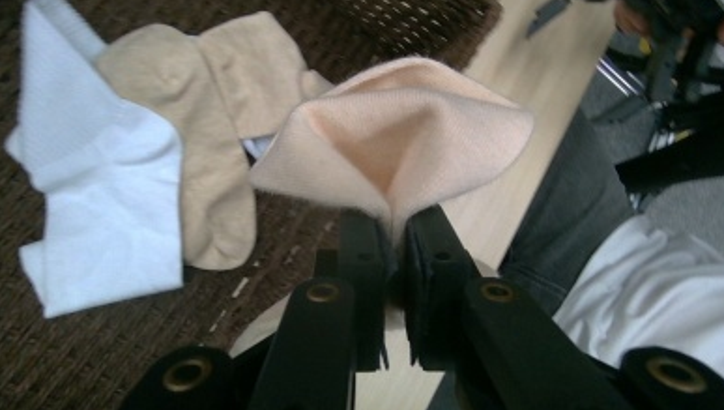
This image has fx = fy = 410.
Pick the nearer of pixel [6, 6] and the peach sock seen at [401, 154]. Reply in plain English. The peach sock seen at [401, 154] is the nearer one.
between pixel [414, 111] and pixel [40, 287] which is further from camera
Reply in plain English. Pixel [40, 287] is the more distant one.
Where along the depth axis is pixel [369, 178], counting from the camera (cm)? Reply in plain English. I'd say 11 centimeters.
